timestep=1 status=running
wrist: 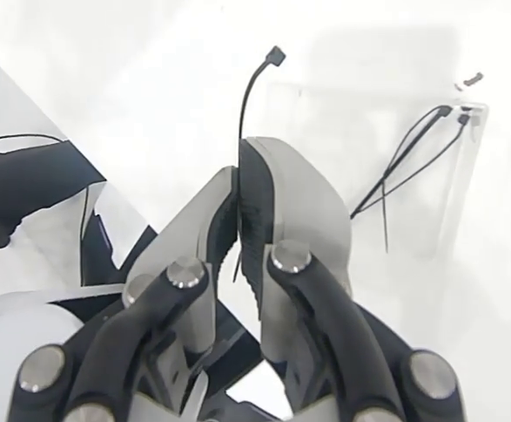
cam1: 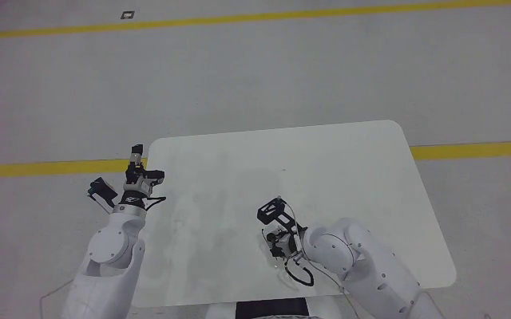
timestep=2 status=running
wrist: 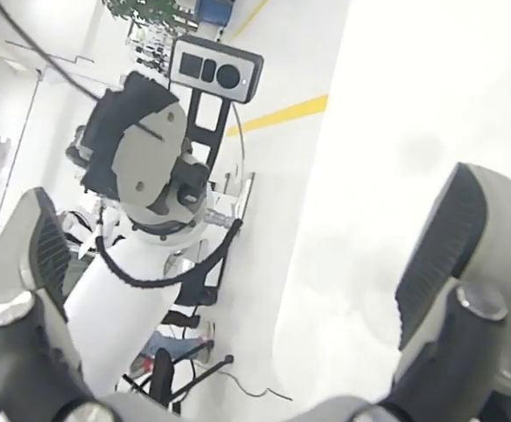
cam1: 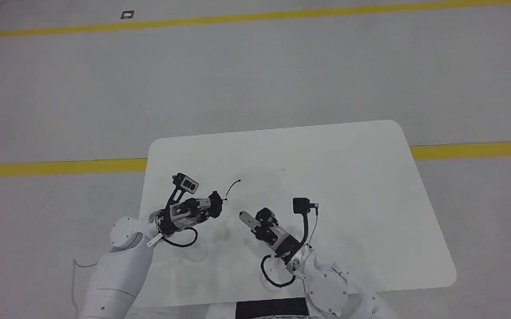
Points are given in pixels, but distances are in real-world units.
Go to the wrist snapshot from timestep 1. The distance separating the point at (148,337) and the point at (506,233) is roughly 7.5 inches.
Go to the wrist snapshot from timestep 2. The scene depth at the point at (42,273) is 3.6 inches.
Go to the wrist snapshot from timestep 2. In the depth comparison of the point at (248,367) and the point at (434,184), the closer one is the point at (434,184).
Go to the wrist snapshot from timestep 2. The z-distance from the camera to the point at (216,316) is 119.4 inches.
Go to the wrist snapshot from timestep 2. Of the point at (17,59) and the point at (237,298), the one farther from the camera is the point at (17,59).
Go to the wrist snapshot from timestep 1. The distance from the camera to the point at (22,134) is 51.2 inches.
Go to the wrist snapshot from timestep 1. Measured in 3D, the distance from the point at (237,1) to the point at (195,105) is 2.8 inches.
